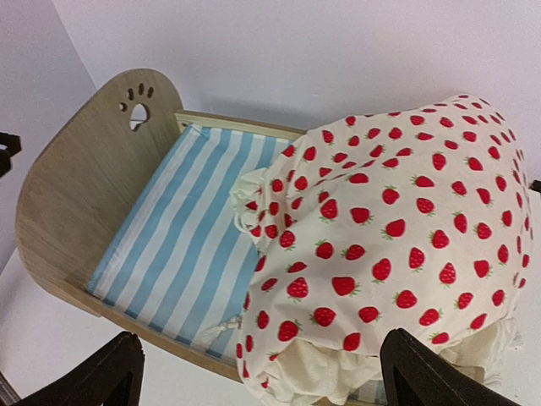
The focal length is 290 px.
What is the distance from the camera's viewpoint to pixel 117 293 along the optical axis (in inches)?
13.41

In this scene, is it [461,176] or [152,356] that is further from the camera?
[152,356]

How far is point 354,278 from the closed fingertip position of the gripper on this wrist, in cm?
13.1

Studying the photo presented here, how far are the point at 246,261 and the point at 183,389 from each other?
0.206 metres

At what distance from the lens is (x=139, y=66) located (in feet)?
1.967

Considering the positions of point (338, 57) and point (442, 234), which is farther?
point (338, 57)

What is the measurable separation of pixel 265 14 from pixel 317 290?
0.429 m

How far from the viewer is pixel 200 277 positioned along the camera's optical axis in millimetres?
359

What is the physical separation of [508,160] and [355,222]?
0.198 m

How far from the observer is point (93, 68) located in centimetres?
65.5

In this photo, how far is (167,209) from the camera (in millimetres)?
413

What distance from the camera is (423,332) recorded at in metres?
0.202

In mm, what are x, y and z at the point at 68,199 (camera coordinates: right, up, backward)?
(-249, 6, -311)

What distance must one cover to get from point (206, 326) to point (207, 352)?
0.111ft

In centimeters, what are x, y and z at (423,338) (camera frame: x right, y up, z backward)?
(13.6, -11.5, -20.4)

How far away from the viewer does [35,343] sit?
388mm

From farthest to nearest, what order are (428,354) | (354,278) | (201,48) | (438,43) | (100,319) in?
(201,48) > (100,319) > (438,43) > (354,278) > (428,354)

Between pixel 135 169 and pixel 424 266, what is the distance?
412 mm

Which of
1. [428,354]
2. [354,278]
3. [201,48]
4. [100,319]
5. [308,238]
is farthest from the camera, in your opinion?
[201,48]

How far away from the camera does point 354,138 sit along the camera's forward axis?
0.331 metres

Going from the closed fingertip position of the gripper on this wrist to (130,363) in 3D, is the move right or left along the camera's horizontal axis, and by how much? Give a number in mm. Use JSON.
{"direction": "left", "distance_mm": 48}

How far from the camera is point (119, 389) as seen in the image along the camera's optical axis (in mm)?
78

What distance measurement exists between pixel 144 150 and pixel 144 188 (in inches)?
2.41

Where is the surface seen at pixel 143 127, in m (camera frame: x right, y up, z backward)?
(-0.191, 0.121, -0.422)

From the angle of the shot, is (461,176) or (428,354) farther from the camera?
(461,176)

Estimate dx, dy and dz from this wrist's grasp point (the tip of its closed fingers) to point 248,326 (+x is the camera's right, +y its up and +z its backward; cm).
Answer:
(-1.3, -5.4, -14.3)

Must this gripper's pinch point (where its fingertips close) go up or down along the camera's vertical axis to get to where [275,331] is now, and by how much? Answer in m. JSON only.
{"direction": "down", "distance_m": 0.044}
